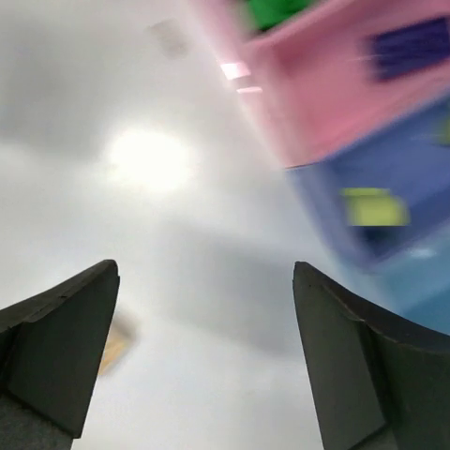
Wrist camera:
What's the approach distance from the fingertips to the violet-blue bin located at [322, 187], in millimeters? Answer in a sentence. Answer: Projected onto the approach axis, the distance from the fingertips to the violet-blue bin located at [322, 187] comes to 100mm.
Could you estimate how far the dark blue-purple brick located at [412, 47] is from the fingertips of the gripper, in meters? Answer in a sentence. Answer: The distance from the fingertips to the dark blue-purple brick located at [412, 47] is 0.241m.
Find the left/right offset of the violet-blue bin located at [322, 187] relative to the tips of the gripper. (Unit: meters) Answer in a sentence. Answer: Lining my fingers up with the violet-blue bin located at [322, 187] takes a sideways move of 0.077m right.
